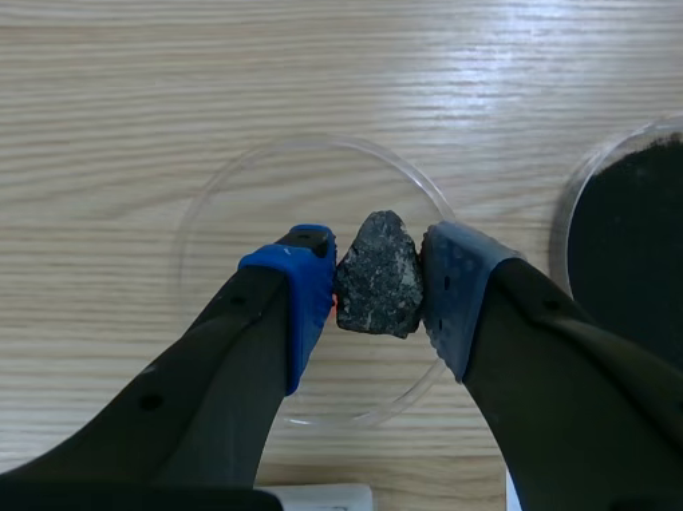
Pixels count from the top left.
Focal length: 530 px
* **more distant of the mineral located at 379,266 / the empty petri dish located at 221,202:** The empty petri dish.
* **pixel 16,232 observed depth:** 168 millimetres.
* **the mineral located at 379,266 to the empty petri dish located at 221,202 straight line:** 63 millimetres.
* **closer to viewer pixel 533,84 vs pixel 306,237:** Pixel 306,237.
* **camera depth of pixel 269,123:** 169 millimetres.
